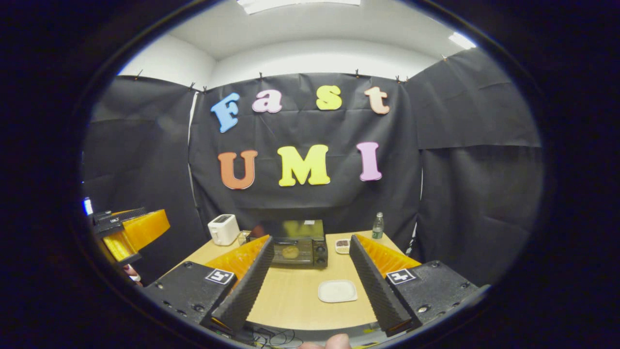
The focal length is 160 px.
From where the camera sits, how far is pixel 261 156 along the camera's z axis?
103.5cm

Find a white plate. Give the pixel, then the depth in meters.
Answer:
[337,290], 0.433 meters

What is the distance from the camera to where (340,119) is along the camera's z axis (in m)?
1.071

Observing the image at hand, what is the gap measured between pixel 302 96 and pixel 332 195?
86.0 cm

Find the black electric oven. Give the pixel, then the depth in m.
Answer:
(298, 250), 0.571 m

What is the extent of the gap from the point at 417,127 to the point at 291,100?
105.2cm

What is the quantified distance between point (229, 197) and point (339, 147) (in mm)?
901

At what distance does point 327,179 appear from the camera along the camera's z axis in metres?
1.063

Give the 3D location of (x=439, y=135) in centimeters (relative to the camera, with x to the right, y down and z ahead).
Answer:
(92.3, -34.4, 78.6)

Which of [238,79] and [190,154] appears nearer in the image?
[190,154]

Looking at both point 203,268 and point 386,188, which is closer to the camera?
point 203,268

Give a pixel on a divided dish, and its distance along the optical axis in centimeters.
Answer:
(342, 245), 76.2 centimeters

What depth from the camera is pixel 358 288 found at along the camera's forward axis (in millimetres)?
431

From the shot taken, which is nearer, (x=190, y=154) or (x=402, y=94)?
(x=190, y=154)

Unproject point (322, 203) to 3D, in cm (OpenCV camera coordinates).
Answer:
(7.7, 19.4, 104.6)

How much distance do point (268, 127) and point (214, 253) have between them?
99.4 cm

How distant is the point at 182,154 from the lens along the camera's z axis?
2.802 feet

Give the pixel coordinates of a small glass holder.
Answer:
(241, 237)

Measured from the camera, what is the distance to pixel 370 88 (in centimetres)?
105.5

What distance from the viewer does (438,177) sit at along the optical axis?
2.758ft

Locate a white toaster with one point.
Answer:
(223,229)

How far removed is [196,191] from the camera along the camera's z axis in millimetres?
936

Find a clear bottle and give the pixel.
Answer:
(377,226)
